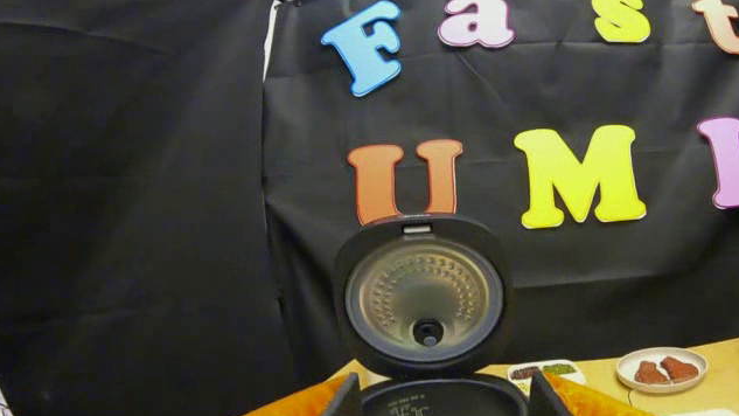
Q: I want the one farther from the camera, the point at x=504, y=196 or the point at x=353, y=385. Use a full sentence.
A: Between the point at x=504, y=196 and the point at x=353, y=385, the one lying at greater depth is the point at x=504, y=196.
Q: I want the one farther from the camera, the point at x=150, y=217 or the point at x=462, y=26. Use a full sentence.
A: Between the point at x=150, y=217 and the point at x=462, y=26, the one lying at greater depth is the point at x=462, y=26.
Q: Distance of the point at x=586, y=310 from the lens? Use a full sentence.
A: The camera sees the point at x=586, y=310 at a depth of 30.2 inches.
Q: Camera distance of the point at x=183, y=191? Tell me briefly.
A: The scene depth at the point at x=183, y=191 is 34.1 inches.
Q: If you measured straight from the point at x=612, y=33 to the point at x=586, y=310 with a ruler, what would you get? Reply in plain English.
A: Straight-line distance, the point at x=612, y=33 to the point at x=586, y=310: 35.1 inches.
